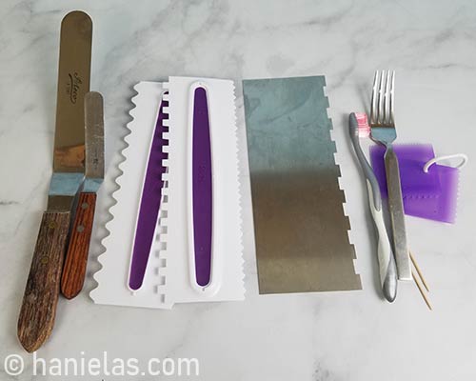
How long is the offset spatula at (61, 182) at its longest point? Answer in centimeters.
~32.6 cm

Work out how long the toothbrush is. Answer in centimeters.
~18.2 cm

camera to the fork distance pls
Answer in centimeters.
~70.6 cm

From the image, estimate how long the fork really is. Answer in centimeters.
~21.2 cm

